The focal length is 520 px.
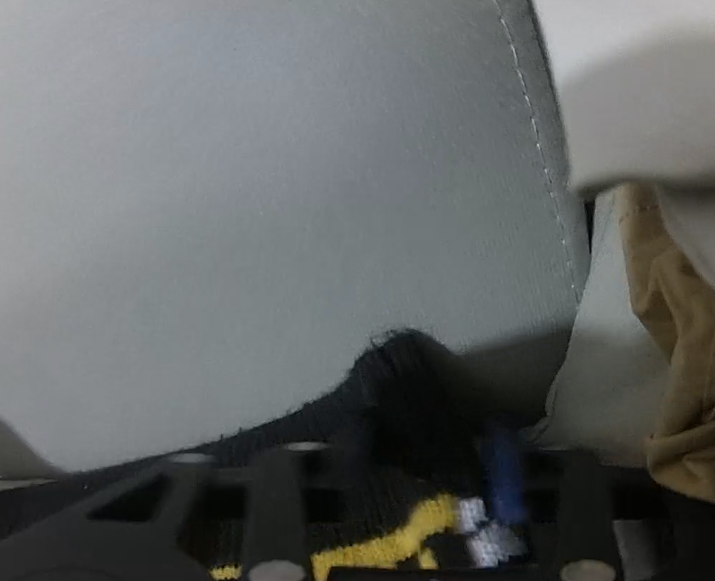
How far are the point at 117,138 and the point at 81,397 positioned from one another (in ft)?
0.379

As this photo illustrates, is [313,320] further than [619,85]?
Yes

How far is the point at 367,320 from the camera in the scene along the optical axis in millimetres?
166

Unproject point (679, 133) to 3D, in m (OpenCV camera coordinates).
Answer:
(0.043, -0.022, 0.059)

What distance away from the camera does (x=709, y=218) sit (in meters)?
0.061

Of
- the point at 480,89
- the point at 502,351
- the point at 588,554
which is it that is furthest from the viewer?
the point at 502,351

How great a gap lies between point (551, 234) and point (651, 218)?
5.3 centimetres

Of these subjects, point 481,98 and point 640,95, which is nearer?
point 640,95

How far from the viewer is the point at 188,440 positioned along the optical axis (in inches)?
7.90

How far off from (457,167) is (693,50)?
0.289 feet

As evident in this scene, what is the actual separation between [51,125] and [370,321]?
12.8cm

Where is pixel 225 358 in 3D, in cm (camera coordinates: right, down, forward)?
(-4.7, 2.4, 18.1)

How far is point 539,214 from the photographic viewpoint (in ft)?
0.473

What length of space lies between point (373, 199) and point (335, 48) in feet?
0.146

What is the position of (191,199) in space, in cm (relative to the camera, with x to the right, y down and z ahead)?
(-5.2, -2.8, 15.6)

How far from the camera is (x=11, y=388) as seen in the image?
0.210 metres

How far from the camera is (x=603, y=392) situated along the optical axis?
0.409 feet

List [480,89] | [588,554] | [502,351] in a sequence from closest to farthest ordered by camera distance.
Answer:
[588,554], [480,89], [502,351]

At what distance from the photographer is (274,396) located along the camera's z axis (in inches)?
7.25

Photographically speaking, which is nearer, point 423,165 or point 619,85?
point 619,85

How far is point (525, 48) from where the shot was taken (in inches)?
4.88

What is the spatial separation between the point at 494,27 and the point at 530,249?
0.214ft

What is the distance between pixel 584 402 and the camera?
0.431 ft
